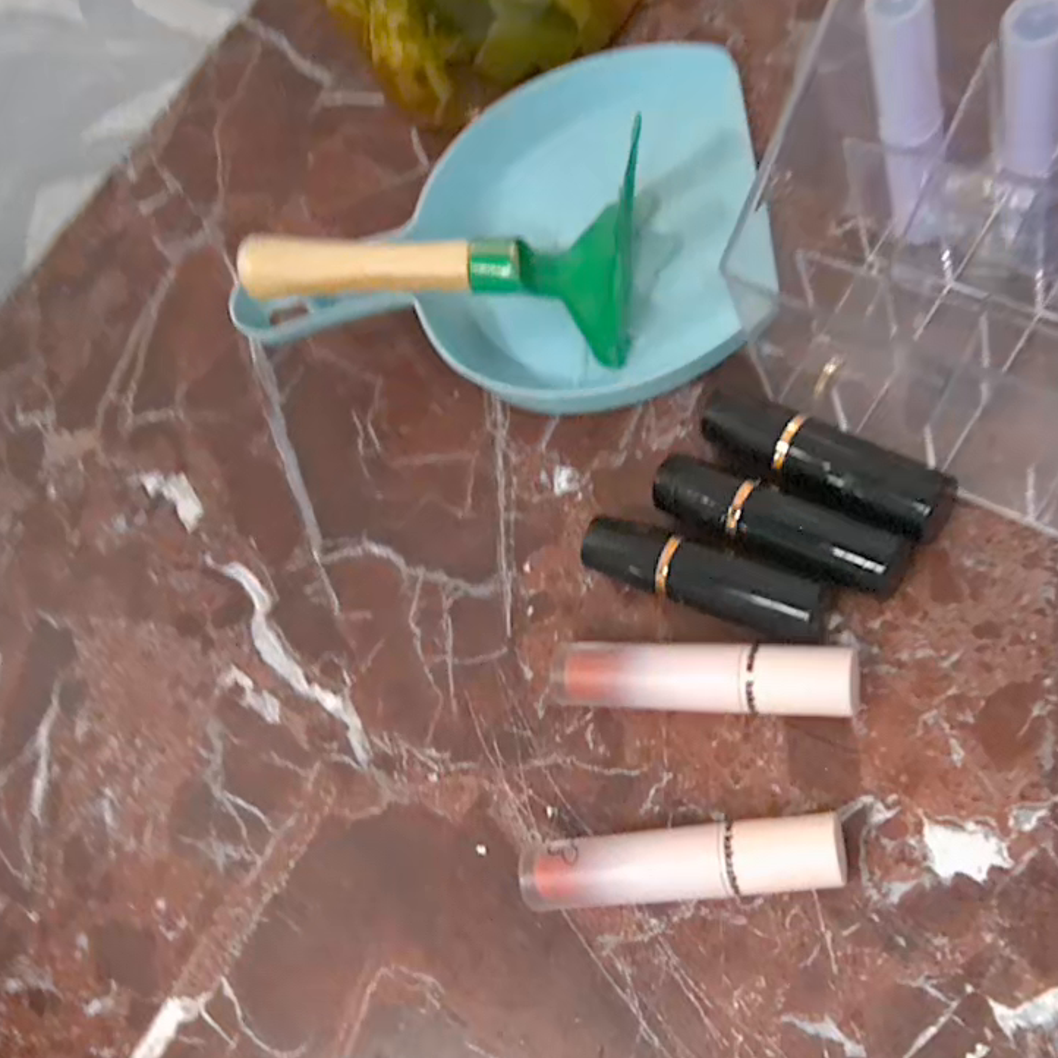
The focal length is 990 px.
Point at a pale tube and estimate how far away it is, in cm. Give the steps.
Position in the image: (705, 862)
Opposite edges: (520, 877), (847, 848)
Size in pixels = √((847 - 520)² + (877 - 848)²) = 328 px
True size ≈ 9.4 cm
Depth = focal length · true size / size in pixels = 990 · 9.4 / 328 = 28.4 cm
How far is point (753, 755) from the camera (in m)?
0.291
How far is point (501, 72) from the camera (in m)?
0.414
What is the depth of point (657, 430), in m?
0.344
